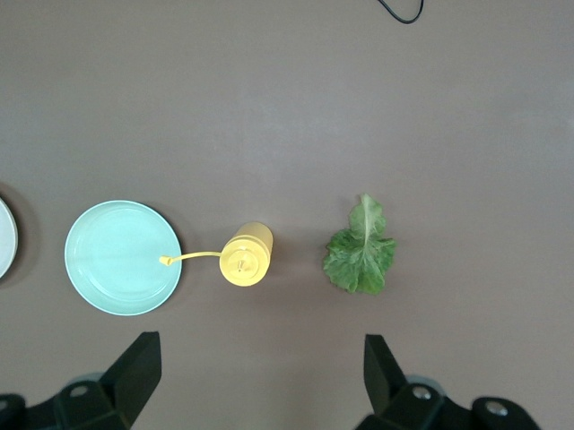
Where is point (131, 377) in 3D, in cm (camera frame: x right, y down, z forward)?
(-5.6, 5.7, 12.1)

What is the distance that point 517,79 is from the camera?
22.29 inches

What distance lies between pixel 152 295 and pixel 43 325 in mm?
216

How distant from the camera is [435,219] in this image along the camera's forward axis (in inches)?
23.37

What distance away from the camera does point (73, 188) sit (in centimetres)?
59.2

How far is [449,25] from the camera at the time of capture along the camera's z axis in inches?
21.96

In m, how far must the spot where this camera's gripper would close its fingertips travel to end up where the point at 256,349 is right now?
0.496

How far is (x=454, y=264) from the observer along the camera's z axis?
1.976 feet

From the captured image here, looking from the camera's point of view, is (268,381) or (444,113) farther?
(268,381)

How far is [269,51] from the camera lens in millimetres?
564

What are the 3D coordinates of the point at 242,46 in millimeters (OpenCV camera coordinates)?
(-76, -278, 564)

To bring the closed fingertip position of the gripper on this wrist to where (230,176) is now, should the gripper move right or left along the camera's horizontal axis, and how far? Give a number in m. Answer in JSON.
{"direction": "left", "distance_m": 0.089}

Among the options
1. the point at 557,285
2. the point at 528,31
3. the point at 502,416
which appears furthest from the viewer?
the point at 557,285

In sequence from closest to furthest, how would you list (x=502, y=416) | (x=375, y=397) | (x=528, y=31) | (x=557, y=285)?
(x=502, y=416) < (x=375, y=397) < (x=528, y=31) < (x=557, y=285)

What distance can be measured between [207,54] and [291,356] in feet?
1.776

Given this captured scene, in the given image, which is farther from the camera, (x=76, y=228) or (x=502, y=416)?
(x=76, y=228)

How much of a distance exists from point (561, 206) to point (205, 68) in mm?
646

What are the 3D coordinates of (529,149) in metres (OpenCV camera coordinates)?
(0.405, -0.113, 0.579)

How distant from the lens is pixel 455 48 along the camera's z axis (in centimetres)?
56.2

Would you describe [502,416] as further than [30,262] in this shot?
No

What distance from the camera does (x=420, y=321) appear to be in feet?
2.015

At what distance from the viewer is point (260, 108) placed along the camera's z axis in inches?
22.64

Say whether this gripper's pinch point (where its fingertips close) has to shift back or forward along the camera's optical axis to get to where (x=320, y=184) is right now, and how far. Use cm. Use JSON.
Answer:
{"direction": "forward", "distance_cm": 42.5}

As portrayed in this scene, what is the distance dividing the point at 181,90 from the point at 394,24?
36.3 centimetres

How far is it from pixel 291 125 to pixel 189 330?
401mm

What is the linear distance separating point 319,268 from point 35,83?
1.870 feet

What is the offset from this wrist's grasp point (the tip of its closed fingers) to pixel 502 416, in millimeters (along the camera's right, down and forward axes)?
(68, -6, -72)
